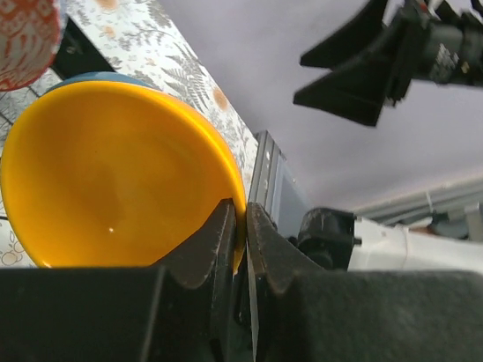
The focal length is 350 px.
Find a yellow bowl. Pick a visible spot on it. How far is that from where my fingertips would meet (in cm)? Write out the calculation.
Where the fingertips would meet: at (240, 208), depth ≈ 14.9 cm
Yellow bowl: at (115, 170), depth ≈ 16.7 cm
Ahead = object depth - fingertip depth = 16.7 - 14.9 = 1.8 cm
Right of the fingertips ≈ -6.0 cm
Down from the fingertips ≈ -1.6 cm
Total distance = √(ahead² + right² + down²) = √(1.8² + (-6.0)² + (-1.6)²) = 6.5 cm
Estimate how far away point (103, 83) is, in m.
0.127
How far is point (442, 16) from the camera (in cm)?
28.8
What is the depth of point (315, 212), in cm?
47.1
